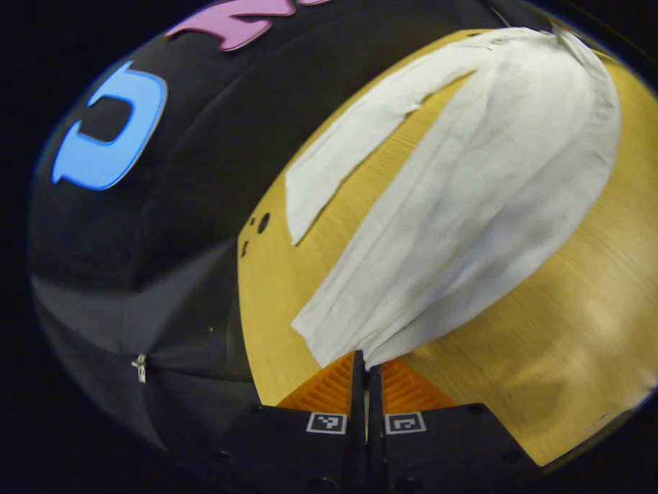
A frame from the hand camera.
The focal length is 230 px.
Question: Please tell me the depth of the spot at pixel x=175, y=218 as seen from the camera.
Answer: About 0.496 m

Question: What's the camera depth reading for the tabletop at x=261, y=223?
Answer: About 0.515 m

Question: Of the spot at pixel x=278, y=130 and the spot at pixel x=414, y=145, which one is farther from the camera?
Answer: The spot at pixel x=278, y=130

